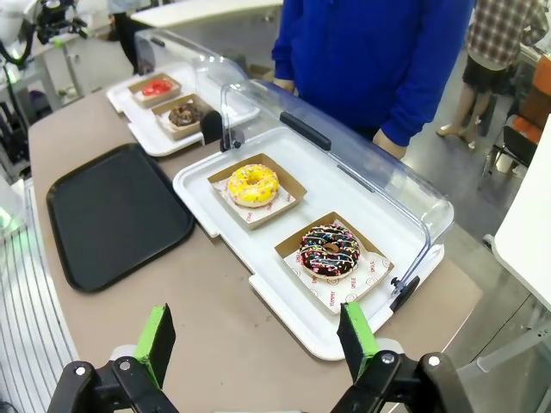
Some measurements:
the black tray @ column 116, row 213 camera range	22.0 in
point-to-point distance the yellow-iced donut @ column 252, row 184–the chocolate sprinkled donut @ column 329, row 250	8.0 in
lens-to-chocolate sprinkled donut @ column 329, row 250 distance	18.3 in
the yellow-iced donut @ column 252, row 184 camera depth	22.8 in
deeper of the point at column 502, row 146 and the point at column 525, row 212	the point at column 502, row 146
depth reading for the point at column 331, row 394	14.1 in
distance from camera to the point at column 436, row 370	3.1 in
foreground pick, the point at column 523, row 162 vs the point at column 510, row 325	the point at column 510, row 325
